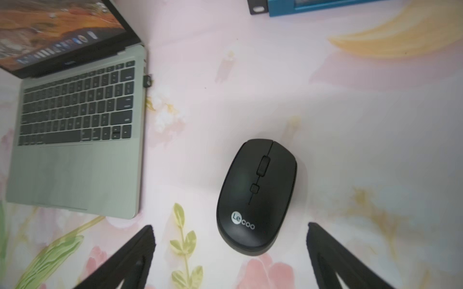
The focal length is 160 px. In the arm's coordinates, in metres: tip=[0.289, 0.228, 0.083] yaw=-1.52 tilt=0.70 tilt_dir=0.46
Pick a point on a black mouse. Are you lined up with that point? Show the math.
Black mouse: pixel (255, 197)
Spot straight below the gripper: (245, 216)
Offset right in the picture ≈ 0.009 m
Offset up in the picture ≈ 0.014 m
Picture right, in the arm's axes = (cos(yaw), sin(yaw)) = (cos(-1.52), sin(-1.52)) = (0.051, -0.999)
Picture up, in the arm's axes = (-sin(yaw), cos(yaw)) = (0.999, 0.051)
Move = offset right * picture right + offset up * picture up = 0.009 * (0.051, -0.999) + 0.014 * (0.999, 0.051) = (0.014, -0.008) m
Goal = tip + move = (0.289, 0.228) + (0.014, -0.008) = (0.303, 0.220) m
Distance to move = sqrt(0.014^2 + (-0.008)^2) = 0.016 m
Lined up (within 0.02 m)? 0.016 < 0.02, so yes
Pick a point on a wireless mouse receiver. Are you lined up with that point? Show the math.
Wireless mouse receiver: pixel (147, 81)
Spot straight below the gripper: (245, 216)
Offset right in the picture ≈ -0.133 m
Offset up in the picture ≈ 0.142 m
Picture right, in the arm's axes = (cos(yaw), sin(yaw)) = (cos(-1.52), sin(-1.52)) = (0.051, -0.999)
Picture up, in the arm's axes = (-sin(yaw), cos(yaw)) = (0.999, 0.051)
Move = offset right * picture right + offset up * picture up = -0.133 * (0.051, -0.999) + 0.142 * (0.999, 0.051) = (0.135, 0.140) m
Goal = tip + move = (0.289, 0.228) + (0.135, 0.140) = (0.424, 0.368) m
Distance to move = sqrt(0.135^2 + 0.140^2) = 0.194 m
Lined up (within 0.02 m)? 0.194 >= 0.02, so no
